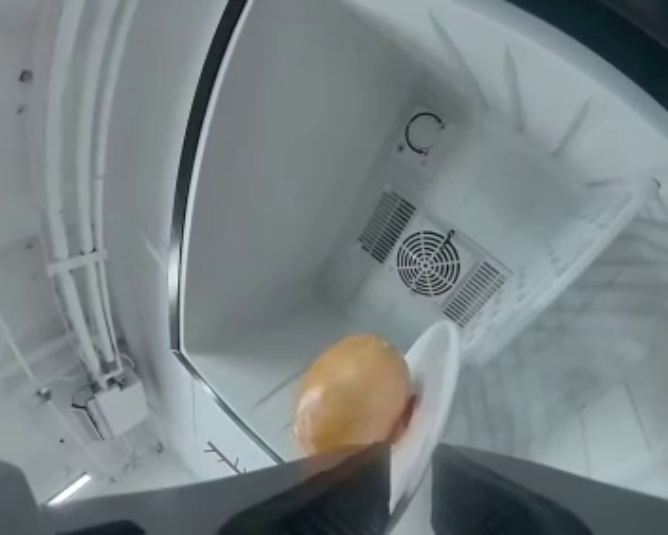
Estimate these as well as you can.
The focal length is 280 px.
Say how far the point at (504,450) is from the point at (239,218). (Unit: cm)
approx. 42.8 cm

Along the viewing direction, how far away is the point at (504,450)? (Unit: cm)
approx. 29.4 cm

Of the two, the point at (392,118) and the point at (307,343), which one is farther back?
the point at (307,343)

